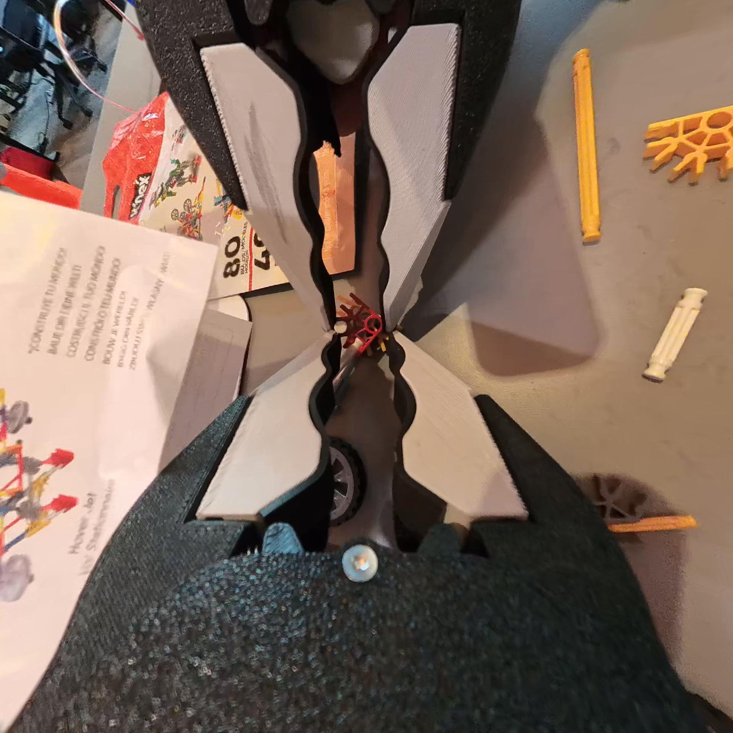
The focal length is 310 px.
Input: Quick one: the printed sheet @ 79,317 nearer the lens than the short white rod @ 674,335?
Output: Yes
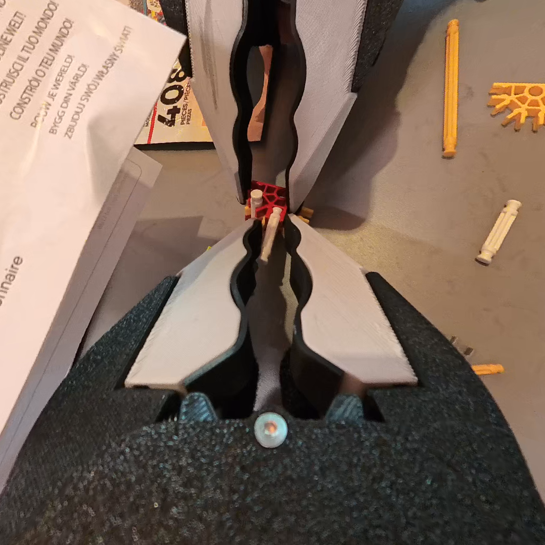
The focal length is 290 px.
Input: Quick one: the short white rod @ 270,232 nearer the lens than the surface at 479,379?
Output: No
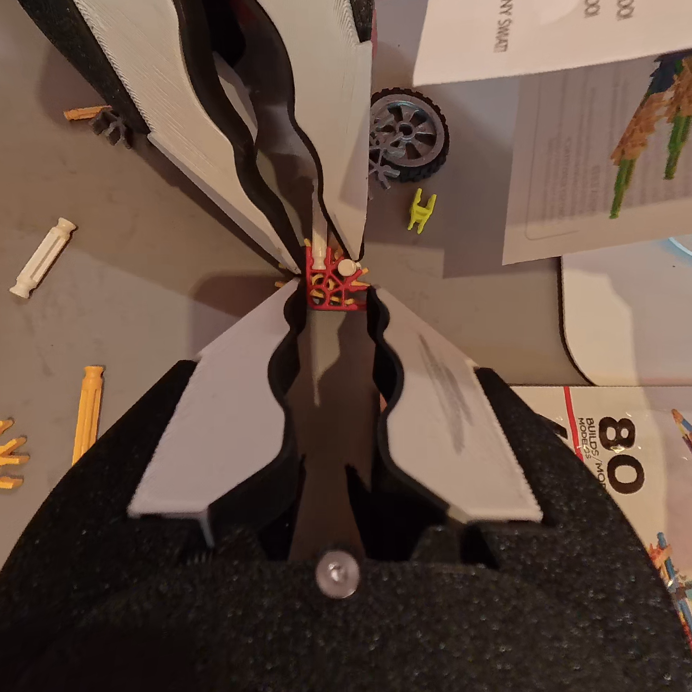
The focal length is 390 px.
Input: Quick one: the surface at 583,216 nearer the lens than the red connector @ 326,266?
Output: Yes
